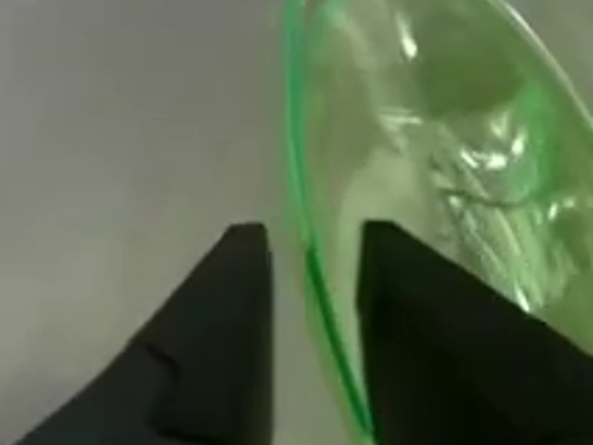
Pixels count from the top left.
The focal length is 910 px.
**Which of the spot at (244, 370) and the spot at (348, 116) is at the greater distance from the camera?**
spot at (348, 116)

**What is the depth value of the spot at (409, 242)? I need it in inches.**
4.0

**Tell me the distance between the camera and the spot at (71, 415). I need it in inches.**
2.5

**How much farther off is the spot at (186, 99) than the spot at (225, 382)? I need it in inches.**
4.1

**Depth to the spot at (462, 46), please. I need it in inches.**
8.4

